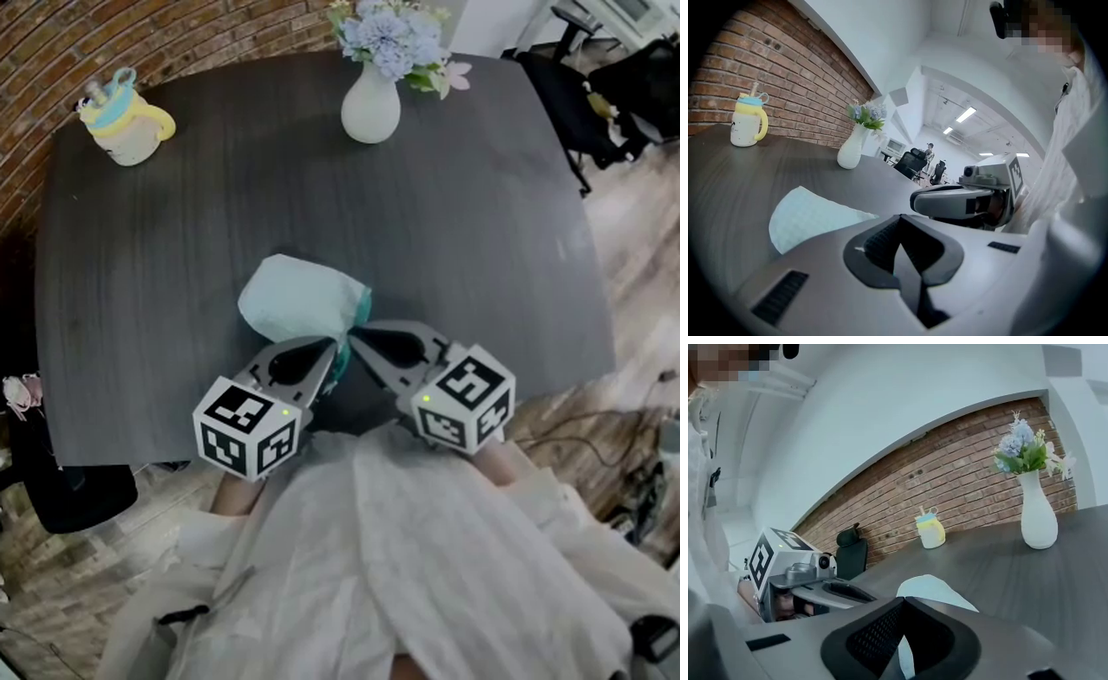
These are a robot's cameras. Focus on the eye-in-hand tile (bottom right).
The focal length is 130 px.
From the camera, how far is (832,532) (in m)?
1.411

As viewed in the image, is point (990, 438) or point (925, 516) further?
point (990, 438)

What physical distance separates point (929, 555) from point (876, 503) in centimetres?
72.0

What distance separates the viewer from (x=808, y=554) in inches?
5.88

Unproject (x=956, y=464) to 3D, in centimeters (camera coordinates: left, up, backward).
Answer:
(-39.1, 32.9, -82.8)

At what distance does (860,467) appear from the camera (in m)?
1.007

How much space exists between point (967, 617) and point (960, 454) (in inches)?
37.58

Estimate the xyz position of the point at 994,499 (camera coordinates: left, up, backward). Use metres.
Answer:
(-0.633, 0.103, -0.749)

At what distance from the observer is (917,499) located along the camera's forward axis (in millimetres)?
973

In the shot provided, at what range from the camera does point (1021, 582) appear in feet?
0.577

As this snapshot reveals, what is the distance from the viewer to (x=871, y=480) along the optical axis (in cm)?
110.4

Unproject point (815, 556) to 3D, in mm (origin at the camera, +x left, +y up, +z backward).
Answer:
(112, -56, -154)

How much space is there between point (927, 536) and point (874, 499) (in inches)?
25.83

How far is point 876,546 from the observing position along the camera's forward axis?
1184 mm

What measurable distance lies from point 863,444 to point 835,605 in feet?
3.474

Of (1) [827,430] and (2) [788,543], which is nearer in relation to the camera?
(2) [788,543]

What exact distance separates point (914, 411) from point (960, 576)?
0.949 metres

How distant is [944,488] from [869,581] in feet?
2.444

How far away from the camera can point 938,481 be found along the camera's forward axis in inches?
35.13

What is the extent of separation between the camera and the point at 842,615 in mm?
61

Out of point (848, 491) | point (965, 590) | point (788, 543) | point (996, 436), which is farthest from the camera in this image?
point (848, 491)

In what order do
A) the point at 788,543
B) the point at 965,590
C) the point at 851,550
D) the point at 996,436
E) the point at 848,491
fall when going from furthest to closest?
the point at 848,491, the point at 851,550, the point at 996,436, the point at 965,590, the point at 788,543
